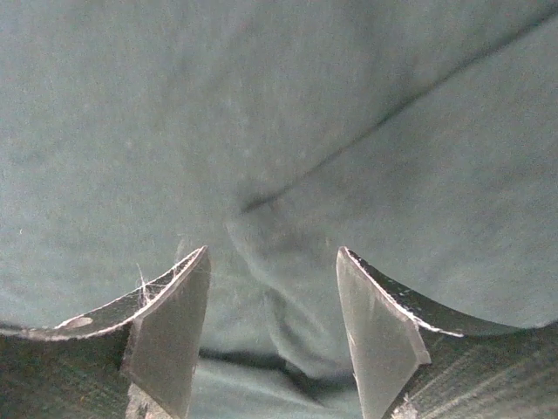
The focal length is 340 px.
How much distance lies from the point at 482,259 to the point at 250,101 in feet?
0.479

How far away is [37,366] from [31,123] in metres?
0.249

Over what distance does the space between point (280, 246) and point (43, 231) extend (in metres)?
0.192

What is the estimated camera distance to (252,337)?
0.227 m

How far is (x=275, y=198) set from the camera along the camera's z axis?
19.7 cm

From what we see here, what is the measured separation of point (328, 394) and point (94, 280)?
0.620ft

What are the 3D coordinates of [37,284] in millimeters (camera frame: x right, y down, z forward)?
(-200, 61, 281)

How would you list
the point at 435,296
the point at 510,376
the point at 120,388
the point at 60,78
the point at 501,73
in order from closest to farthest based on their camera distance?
the point at 510,376, the point at 120,388, the point at 501,73, the point at 435,296, the point at 60,78

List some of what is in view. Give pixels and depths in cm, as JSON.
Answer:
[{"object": "cloth", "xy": [291, 288], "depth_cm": 20.8}]

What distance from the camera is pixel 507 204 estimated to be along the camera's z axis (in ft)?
0.528

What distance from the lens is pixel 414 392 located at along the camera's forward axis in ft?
0.221

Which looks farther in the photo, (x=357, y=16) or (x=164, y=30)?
(x=164, y=30)

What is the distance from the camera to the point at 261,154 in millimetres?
192

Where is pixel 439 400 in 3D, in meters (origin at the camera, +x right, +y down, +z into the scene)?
(0.030, 0.034, 0.061)

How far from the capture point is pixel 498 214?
16.3 centimetres

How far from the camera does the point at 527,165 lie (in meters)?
0.154

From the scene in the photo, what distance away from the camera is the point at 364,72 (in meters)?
0.164

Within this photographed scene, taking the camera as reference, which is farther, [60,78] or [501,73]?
[60,78]
